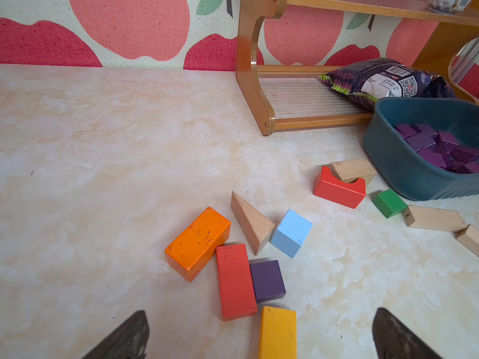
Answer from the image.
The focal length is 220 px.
Quick one: fingertip distance to the light blue cube, in cm?
Answer:
Roughly 13.3 cm
Is the fingertip distance to the red block at (238, 303) shorter than 6 cm?
Answer:
Nope
In this picture, the orange block at (190, 252) is left of the gripper or right?
Answer:
Left
How far forward along the tool axis does the orange block at (190, 252) sit relative to the gripper's fingertips, in cm?
Answer:
Roughly 9.0 cm
